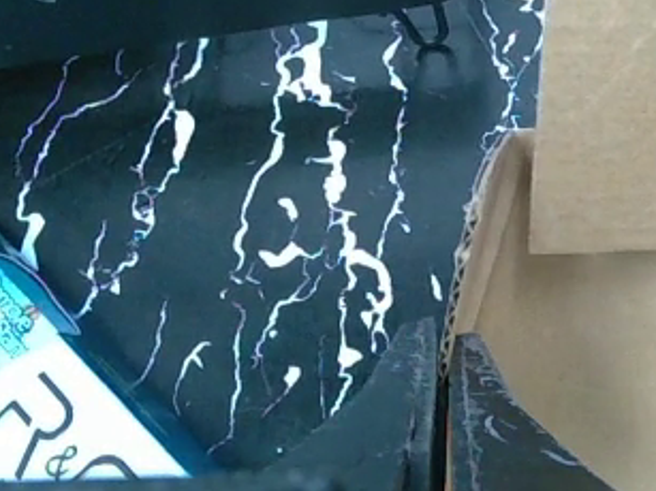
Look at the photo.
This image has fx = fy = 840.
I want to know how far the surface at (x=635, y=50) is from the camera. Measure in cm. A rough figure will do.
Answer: I'd say 11cm.
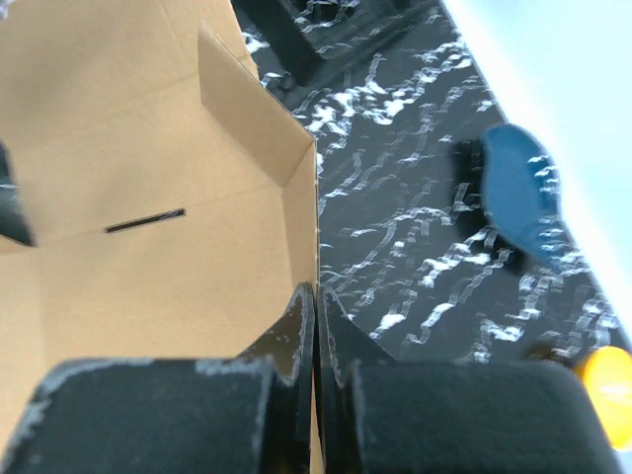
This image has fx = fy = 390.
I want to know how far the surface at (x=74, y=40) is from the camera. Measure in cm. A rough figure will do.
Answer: I'd say 21cm.
